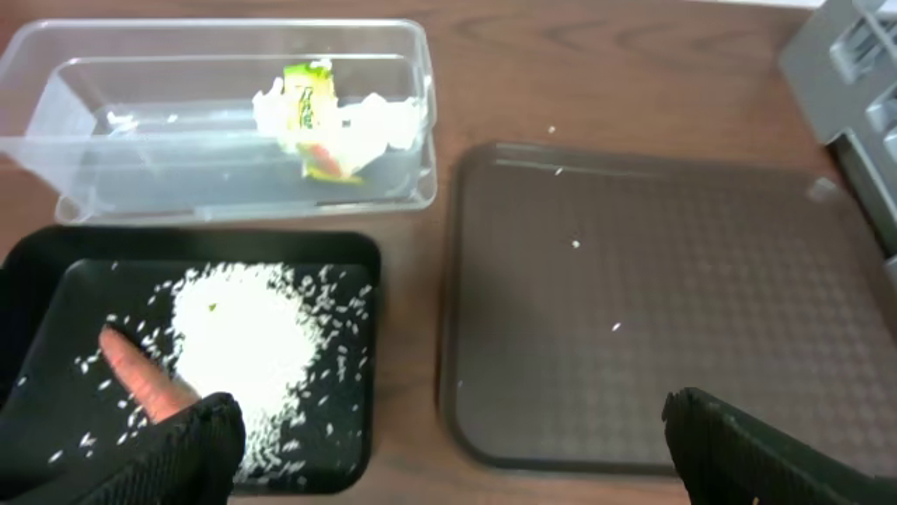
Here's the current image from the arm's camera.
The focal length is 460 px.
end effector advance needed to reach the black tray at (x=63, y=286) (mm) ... 242
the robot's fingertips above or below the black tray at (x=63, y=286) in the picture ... below
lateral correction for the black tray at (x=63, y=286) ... left
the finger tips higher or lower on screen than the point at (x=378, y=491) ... higher
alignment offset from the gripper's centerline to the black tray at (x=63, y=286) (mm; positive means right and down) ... (-312, 111)
